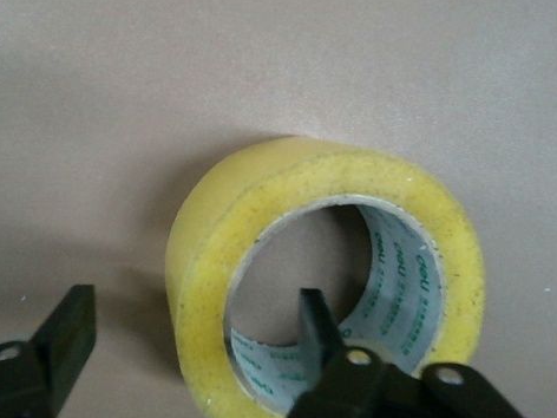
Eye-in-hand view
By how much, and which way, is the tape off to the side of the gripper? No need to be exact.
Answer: right 0.08 metres
